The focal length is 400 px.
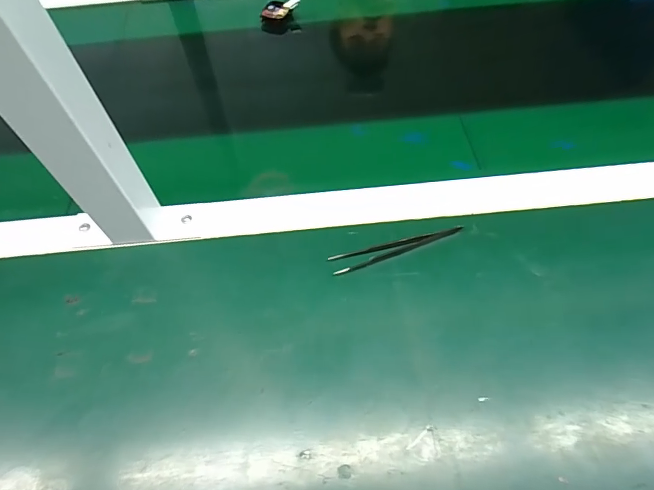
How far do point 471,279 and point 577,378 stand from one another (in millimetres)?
98

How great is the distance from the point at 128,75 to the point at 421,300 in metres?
0.561

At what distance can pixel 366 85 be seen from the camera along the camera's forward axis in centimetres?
120.3

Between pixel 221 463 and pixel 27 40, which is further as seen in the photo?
pixel 221 463

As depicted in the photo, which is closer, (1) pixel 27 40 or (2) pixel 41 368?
(1) pixel 27 40

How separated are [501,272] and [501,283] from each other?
0.41 inches

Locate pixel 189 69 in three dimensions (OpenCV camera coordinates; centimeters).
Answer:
(-23.5, -29.9, 66.5)

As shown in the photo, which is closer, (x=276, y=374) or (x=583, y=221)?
(x=276, y=374)

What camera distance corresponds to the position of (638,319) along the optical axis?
31.4 cm

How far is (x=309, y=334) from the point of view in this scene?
0.310 metres

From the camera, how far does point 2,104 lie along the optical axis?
0.725ft

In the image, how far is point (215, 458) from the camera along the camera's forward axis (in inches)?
10.48

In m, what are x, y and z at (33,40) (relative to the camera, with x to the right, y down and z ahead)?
(-0.156, -0.109, 0.204)

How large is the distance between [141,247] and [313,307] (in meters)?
0.164

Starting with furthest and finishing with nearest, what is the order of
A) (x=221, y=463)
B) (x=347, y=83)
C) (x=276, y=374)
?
(x=347, y=83) > (x=276, y=374) > (x=221, y=463)

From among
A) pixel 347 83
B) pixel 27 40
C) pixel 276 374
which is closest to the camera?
pixel 27 40

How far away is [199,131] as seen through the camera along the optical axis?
74.8 centimetres

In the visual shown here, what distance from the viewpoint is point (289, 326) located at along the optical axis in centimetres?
31.2

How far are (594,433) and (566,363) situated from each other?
0.148ft

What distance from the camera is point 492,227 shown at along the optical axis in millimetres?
357

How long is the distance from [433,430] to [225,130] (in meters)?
0.674

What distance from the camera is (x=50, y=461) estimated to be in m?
0.263

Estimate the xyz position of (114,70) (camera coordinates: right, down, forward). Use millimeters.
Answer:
(-317, -261, 577)
